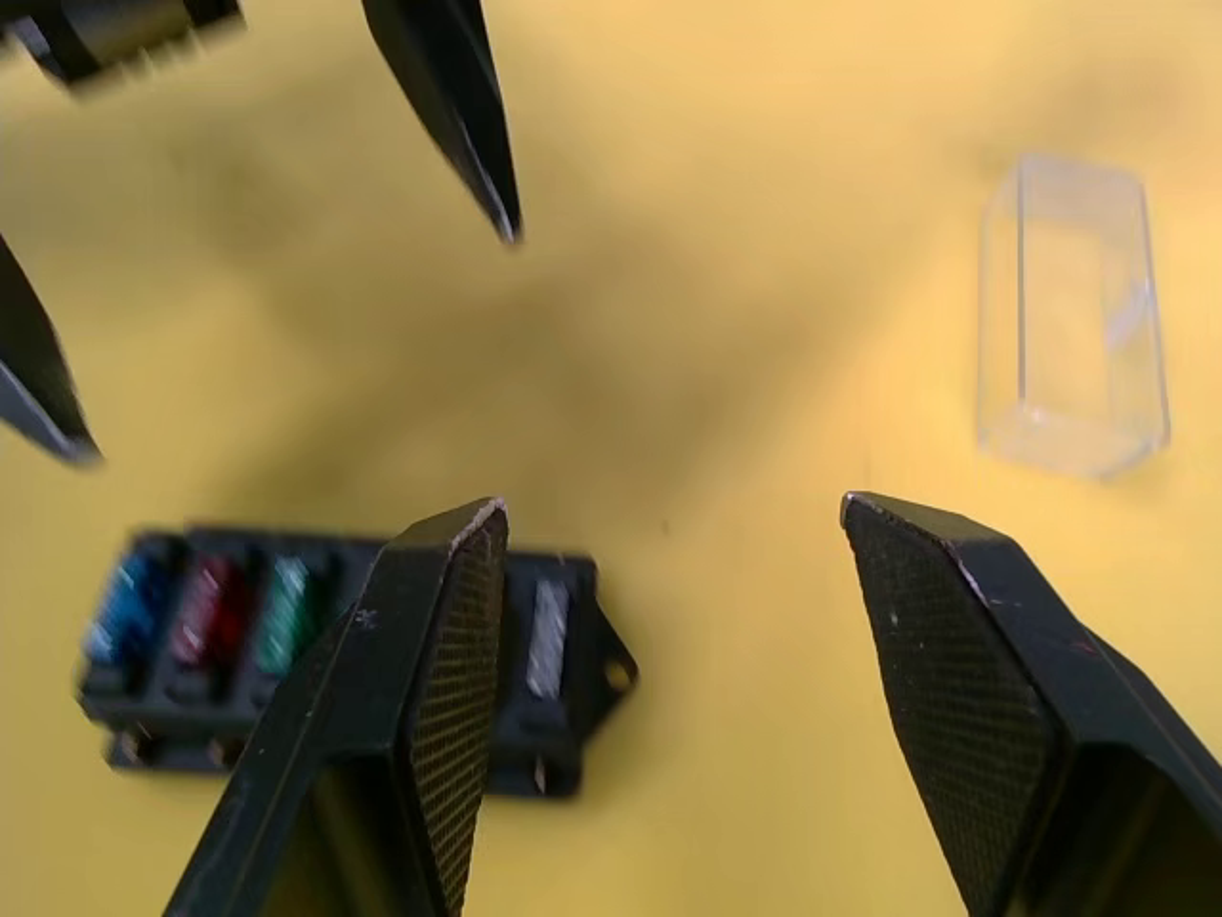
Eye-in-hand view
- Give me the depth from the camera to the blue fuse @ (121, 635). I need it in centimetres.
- 13.7 centimetres.
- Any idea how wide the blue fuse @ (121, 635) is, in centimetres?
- 1.1 centimetres.
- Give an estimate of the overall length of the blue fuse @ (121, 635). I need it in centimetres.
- 2.0 centimetres.
